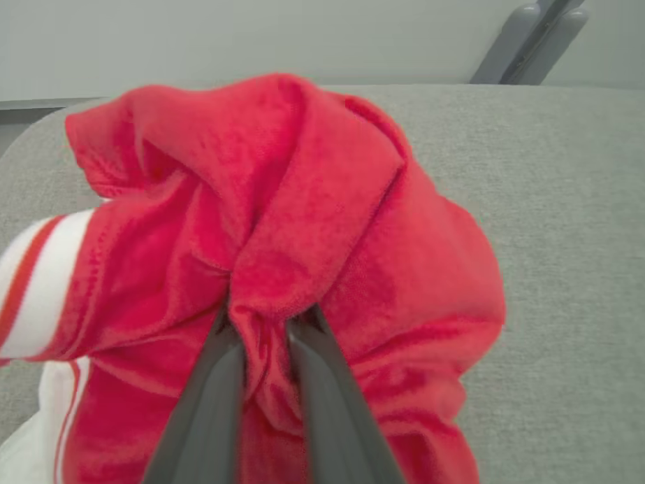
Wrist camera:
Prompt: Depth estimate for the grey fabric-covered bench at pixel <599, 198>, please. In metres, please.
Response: Roughly 0.216 m

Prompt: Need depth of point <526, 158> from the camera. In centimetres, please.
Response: Roughly 22.7 cm

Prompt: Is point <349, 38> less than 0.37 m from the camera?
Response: No

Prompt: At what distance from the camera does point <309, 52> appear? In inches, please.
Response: Roughly 21.3 in

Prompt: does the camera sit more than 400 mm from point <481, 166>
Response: No

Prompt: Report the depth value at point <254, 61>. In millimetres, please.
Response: Roughly 542 mm

